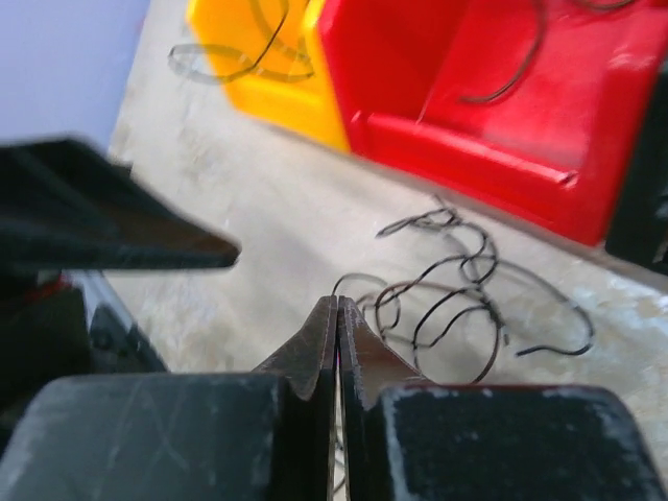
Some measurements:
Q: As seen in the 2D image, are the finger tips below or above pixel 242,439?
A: above
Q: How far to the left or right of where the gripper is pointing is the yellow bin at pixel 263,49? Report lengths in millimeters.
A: 51 millimetres to the left
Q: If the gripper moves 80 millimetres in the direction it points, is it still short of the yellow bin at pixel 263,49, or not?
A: yes
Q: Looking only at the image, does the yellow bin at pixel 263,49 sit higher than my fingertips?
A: yes
